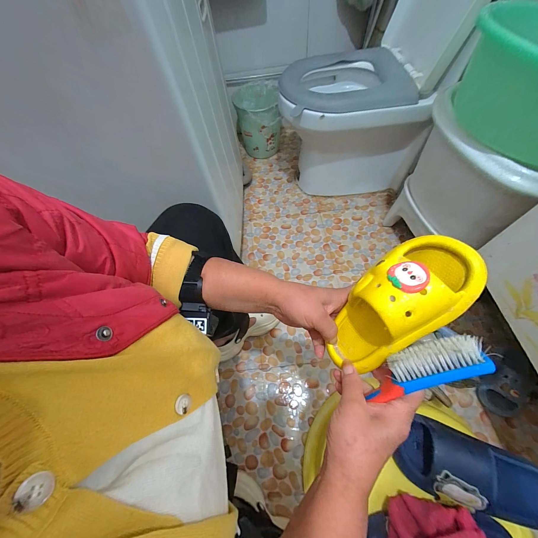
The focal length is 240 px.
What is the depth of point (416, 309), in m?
0.230
